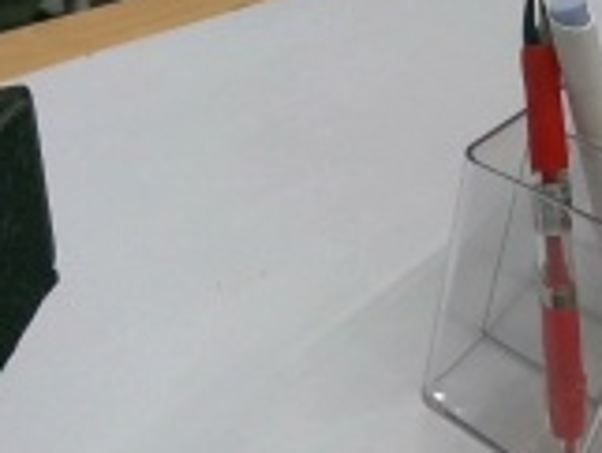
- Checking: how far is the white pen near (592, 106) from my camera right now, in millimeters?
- 242 mm.
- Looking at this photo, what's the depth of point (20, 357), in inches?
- 11.9 in.
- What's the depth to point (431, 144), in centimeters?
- 42.9 cm.
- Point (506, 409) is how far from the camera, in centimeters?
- 26.4 cm.
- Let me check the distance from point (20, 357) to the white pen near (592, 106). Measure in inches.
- 8.5 in.
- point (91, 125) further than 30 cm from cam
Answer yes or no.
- Yes.
